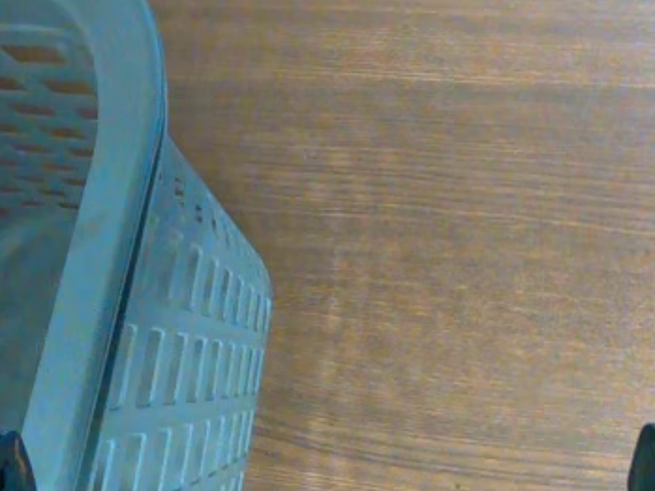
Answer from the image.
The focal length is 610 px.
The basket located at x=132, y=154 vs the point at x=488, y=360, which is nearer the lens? the basket located at x=132, y=154
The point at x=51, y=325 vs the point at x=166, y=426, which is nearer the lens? the point at x=51, y=325
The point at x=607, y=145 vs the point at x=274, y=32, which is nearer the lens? the point at x=607, y=145
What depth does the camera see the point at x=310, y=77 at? 18.5 in
